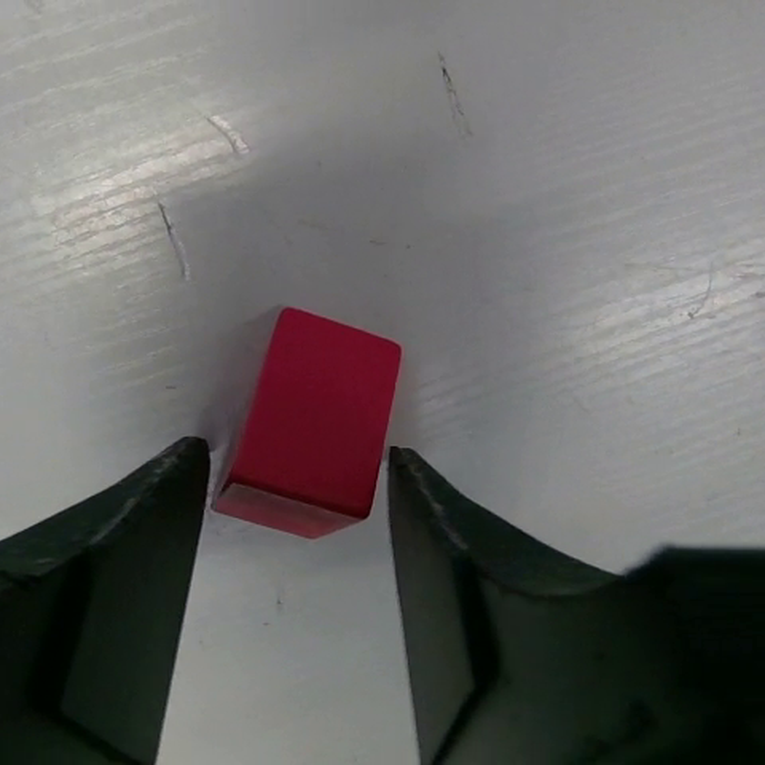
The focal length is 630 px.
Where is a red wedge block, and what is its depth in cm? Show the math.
Pixel: (311, 418)
Edge pixels: (245, 406), (385, 448)
Apparent span = sqrt((385 - 245)^2 + (448 - 406)^2) = 146 px
Physical span: about 3.1 cm
Depth = focal length * physical span / apparent span = 630 * 3.1 / 146 = 13.4 cm
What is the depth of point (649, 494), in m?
0.17
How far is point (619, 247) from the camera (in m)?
0.14
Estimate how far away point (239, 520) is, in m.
0.16
